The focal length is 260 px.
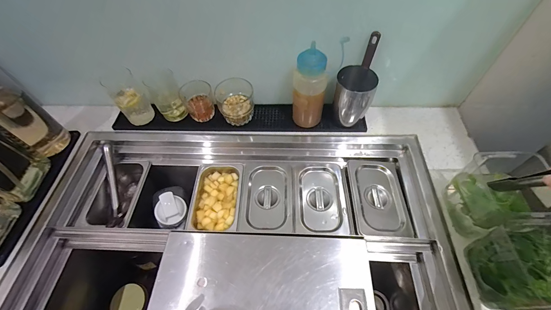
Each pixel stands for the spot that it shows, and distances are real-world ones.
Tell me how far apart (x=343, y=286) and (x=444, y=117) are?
1.454ft

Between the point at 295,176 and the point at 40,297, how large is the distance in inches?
20.67

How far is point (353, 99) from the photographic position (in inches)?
20.31

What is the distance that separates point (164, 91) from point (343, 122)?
0.394m

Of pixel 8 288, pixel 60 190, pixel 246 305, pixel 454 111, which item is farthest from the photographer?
pixel 454 111

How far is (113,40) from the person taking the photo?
608 millimetres

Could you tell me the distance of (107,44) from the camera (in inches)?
23.25

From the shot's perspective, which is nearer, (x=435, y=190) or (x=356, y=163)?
(x=435, y=190)

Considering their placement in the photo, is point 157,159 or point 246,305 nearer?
point 246,305

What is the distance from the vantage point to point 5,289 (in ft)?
1.469

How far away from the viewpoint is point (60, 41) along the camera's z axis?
0.386 meters

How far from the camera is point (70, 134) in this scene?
600 millimetres

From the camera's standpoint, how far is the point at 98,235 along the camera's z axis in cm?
48.1

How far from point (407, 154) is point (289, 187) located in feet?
0.864

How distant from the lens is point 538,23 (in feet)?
1.621

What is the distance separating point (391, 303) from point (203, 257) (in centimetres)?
42.8

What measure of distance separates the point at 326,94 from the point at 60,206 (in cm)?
59.5

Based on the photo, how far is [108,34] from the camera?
582 millimetres

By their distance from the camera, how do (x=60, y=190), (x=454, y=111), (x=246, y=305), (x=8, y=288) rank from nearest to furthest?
(x=246, y=305) < (x=8, y=288) < (x=60, y=190) < (x=454, y=111)

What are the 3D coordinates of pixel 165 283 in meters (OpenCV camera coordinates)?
(-0.180, 0.210, 0.420)

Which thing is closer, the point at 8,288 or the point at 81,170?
the point at 8,288

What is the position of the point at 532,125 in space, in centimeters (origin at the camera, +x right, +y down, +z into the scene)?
(63.6, -7.2, 63.6)

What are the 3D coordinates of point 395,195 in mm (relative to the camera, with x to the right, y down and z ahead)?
(243, 82, 521)
